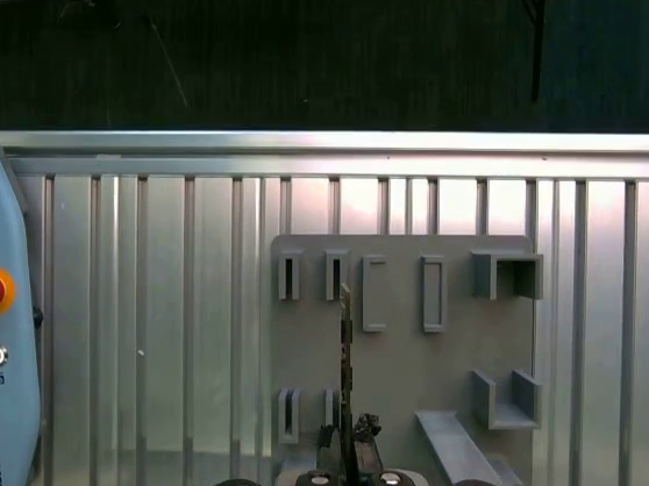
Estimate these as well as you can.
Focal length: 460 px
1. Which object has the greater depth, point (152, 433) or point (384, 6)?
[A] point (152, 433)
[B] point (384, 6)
[B] point (384, 6)
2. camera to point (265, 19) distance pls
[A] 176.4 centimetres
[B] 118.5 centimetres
[B] 118.5 centimetres
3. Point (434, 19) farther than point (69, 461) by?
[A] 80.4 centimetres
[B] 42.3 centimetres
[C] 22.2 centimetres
[A] 80.4 centimetres
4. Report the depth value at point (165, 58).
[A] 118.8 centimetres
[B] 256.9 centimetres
[A] 118.8 centimetres
